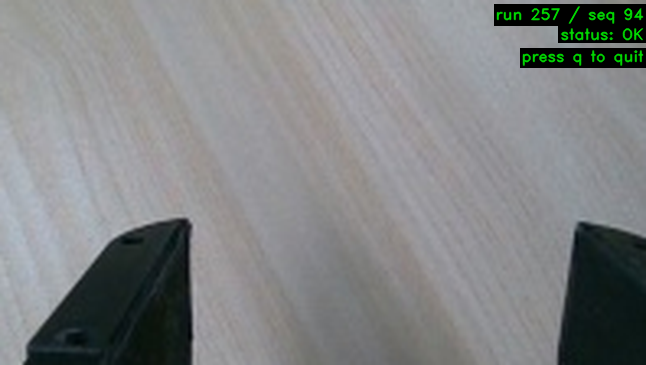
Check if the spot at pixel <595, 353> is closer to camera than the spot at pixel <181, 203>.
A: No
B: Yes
B
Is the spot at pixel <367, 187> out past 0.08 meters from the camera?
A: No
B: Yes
B
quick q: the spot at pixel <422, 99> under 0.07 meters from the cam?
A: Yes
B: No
B
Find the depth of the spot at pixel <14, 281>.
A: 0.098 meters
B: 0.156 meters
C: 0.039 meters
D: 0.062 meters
B
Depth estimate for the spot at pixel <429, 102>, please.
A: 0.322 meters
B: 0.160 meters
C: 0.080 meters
B
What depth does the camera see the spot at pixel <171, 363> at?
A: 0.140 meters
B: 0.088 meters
B
